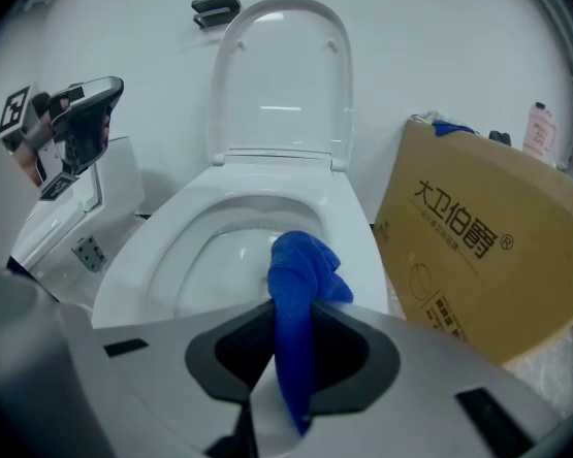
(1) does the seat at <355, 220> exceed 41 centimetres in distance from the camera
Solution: No
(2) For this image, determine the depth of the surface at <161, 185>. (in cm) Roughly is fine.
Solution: 75 centimetres
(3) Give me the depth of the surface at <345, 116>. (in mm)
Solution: 339 millimetres
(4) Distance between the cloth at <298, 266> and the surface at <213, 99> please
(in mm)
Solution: 485 millimetres
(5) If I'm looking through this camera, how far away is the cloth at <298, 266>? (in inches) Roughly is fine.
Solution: 4 inches
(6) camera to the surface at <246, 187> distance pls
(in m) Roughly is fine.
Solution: 0.33 metres
